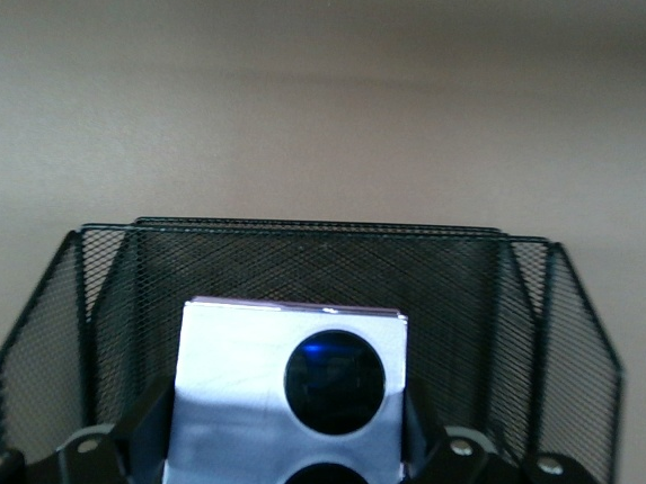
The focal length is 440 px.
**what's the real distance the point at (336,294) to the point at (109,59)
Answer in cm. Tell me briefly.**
The Euclidean distance from the point at (336,294) to the point at (109,59) measures 21.0cm.

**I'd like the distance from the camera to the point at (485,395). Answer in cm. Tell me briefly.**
From the lens, the point at (485,395) is about 30.3cm away.

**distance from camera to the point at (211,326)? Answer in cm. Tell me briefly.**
Relative to the camera, the point at (211,326) sits at a depth of 14.7cm.

